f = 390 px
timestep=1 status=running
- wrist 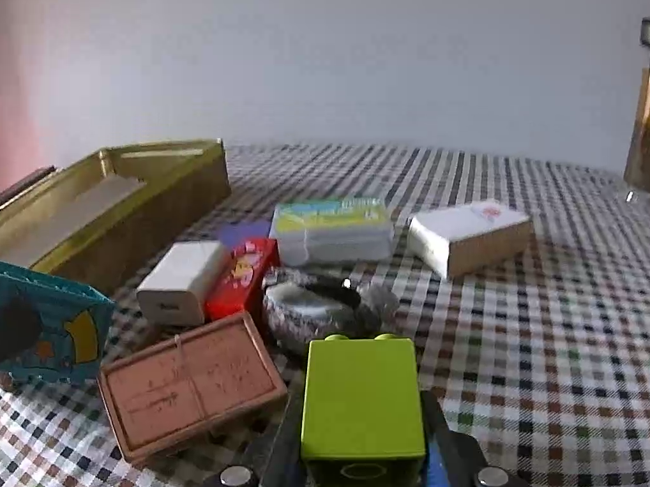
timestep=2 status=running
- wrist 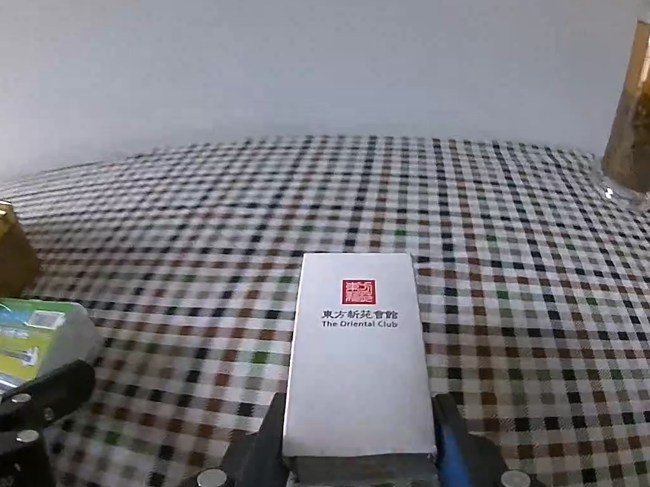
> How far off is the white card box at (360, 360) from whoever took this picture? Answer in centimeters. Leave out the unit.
10.9
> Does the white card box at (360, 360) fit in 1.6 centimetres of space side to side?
No.
